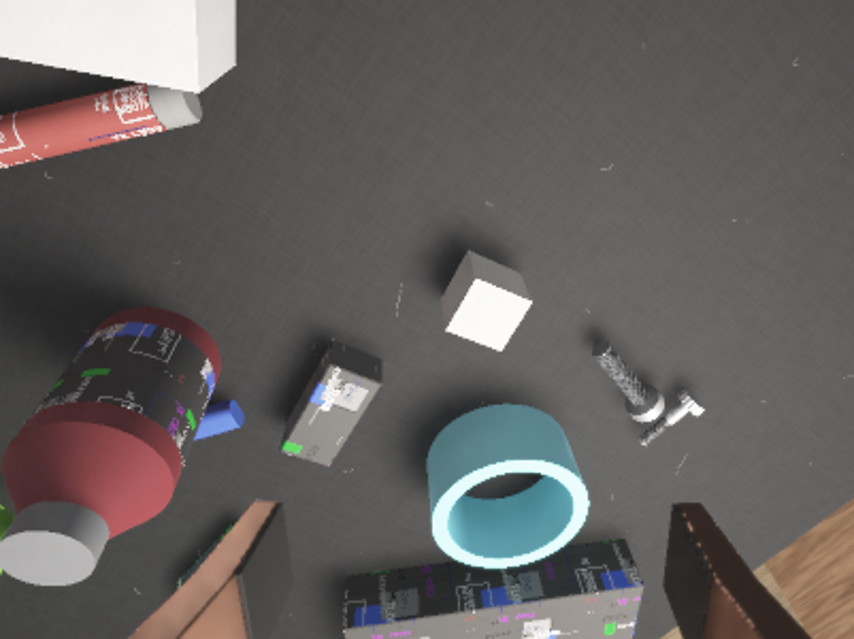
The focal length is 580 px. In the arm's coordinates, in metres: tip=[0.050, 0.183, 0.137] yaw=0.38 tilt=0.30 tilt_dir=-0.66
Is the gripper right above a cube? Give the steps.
Cube: pixel (484, 301)
Where the gripper would land: (420, 183)
Gap right in the picture ~ 0.026 m
Gap up in the picture ~ -0.048 m
Picture right, in the arm's axes = (cos(yaw), sin(yaw)) = (cos(0.38), sin(0.38)) = (0.929, 0.371)
Picture up, in the arm's axes = (-sin(yaw), cos(yaw)) = (-0.371, 0.929)
Move = gap right * picture right + gap up * picture up = 0.026 * (0.929, 0.371) + (-0.048) * (-0.371, 0.929) = (0.042, -0.035) m
Goal = tip + move = (0.050, 0.183) + (0.042, -0.035) = (0.092, 0.148) m
Distance to move = sqrt(0.042**2 + (-0.035)**2) = 0.055 m
Lined up (within 0.02 m)? 0.055 >= 0.02, so no
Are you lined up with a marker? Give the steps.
Marker: pixel (69, 126)
Where the gripper would land: (420, 183)
Gap right in the picture ~ -0.132 m
Gap up in the picture ~ 0.036 m
Picture right, in the arm's axes = (cos(yaw), sin(yaw)) = (cos(0.38), sin(0.38)) = (0.929, 0.371)
Picture up, in the arm's axes = (-sin(yaw), cos(yaw)) = (-0.371, 0.929)
Move = gap right * picture right + gap up * picture up = -0.132 * (0.929, 0.371) + 0.036 * (-0.371, 0.929) = (-0.136, -0.016) m
Goal = tip + move = (0.050, 0.183) + (-0.136, -0.016) = (-0.086, 0.167) m
Distance to move = sqrt((-0.136)**2 + (-0.016)**2) = 0.137 m
Lined up (within 0.02 m)? 0.137 >= 0.02, so no
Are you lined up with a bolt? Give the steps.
Bolt: pixel (639, 397)
Where the gripper would land: (420, 183)
Gap right in the picture ~ 0.121 m
Gap up in the picture ~ -0.131 m
Picture right, in the arm's axes = (cos(yaw), sin(yaw)) = (cos(0.38), sin(0.38)) = (0.929, 0.371)
Picture up, in the arm's axes = (-sin(yaw), cos(yaw)) = (-0.371, 0.929)
Move = gap right * picture right + gap up * picture up = 0.121 * (0.929, 0.371) + (-0.131) * (-0.371, 0.929) = (0.161, -0.077) m
Goal = tip + move = (0.050, 0.183) + (0.161, -0.077) = (0.211, 0.106) m
Distance to move = sqrt(0.161**2 + (-0.077)**2) = 0.178 m
Lined up (within 0.02 m)? 0.178 >= 0.02, so no
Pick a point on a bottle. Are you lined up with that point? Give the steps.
Bottle: pixel (105, 444)
Where the gripper would land: (420, 183)
Gap right in the picture ~ -0.127 m
Gap up in the picture ~ -0.062 m
Picture right, in the arm's axes = (cos(yaw), sin(yaw)) = (cos(0.38), sin(0.38)) = (0.929, 0.371)
Picture up, in the arm's axes = (-sin(yaw), cos(yaw)) = (-0.371, 0.929)
Move = gap right * picture right + gap up * picture up = -0.127 * (0.929, 0.371) + (-0.062) * (-0.371, 0.929) = (-0.095, -0.105) m
Goal = tip + move = (0.050, 0.183) + (-0.095, -0.105) = (-0.045, 0.078) m
Distance to move = sqrt((-0.095)**2 + (-0.105)**2) = 0.142 m
Lined up (within 0.02 m)? 0.142 >= 0.02, so no
